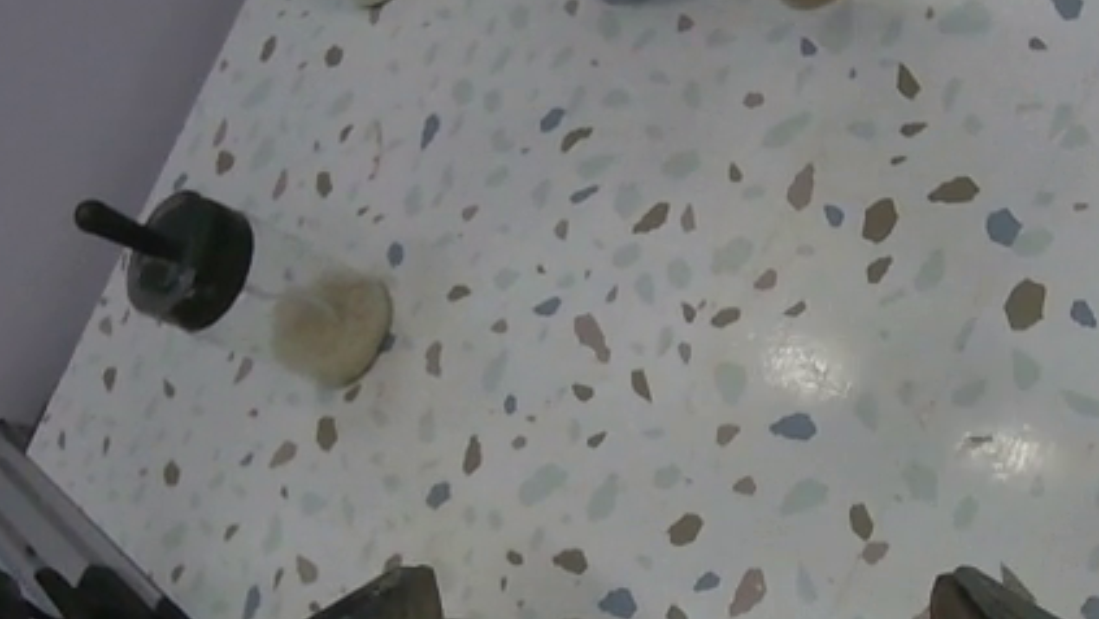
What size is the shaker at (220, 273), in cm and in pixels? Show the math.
Real span ≈ 14.8 cm
Endpoints: (76, 216), (382, 339)
Apparent span = √((382 − 76)² + (339 − 216)²) = 330 px
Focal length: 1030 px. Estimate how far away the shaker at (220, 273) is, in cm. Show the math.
Depth = focal length × real span / apparent span = 1030 × 14.8 / 330 = 46.2 cm
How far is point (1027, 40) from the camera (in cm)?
39.0
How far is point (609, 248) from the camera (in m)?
0.474
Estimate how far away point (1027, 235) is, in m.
0.372
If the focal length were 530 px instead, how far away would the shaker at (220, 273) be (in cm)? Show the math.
Depth = focal length × real span / apparent span = 530 × 14.8 / 330 = 23.8 cm
